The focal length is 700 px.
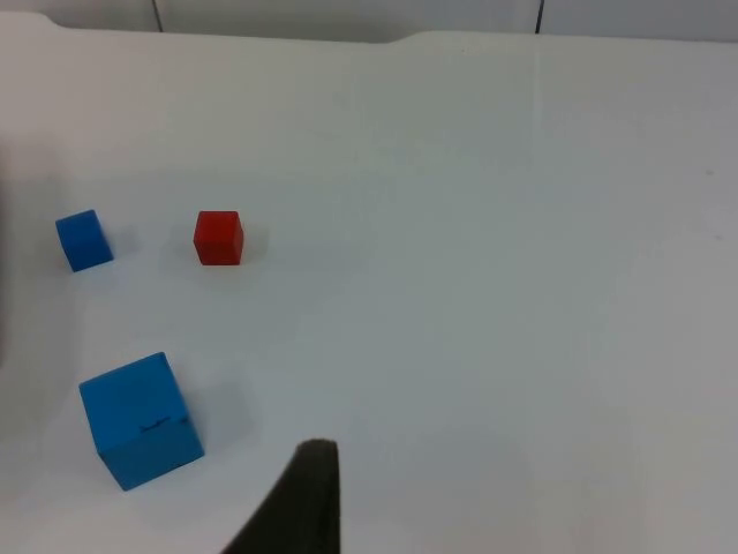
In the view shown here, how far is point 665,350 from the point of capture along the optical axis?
46.3cm

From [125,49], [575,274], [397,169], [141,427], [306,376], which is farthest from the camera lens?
[125,49]

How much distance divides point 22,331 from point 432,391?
0.283 meters

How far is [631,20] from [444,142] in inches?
10.99

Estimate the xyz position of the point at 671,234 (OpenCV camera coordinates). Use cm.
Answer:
(22.8, -4.7, 53.2)

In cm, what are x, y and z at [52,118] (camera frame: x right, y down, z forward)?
(-28.6, -16.2, 64.4)

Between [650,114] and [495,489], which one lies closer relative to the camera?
[495,489]

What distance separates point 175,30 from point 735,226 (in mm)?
591

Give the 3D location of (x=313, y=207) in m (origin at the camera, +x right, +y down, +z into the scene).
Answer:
(-0.044, -0.072, 0.560)

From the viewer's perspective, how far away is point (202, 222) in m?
0.513

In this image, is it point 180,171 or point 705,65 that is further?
point 705,65

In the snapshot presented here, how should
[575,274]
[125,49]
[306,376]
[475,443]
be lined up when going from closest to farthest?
[475,443] → [306,376] → [575,274] → [125,49]

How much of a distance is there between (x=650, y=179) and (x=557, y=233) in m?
0.104

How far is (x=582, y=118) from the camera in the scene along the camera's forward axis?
0.627m

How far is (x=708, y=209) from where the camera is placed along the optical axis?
54.8cm

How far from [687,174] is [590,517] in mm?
318

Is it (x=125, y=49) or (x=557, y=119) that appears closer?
(x=557, y=119)

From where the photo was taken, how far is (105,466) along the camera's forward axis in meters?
0.418

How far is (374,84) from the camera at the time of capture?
0.668 meters

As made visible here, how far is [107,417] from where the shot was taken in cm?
38.6

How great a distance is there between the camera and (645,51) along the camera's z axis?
69.5 centimetres

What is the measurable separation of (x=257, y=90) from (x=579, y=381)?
0.408 m

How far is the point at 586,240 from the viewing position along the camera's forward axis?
529 mm
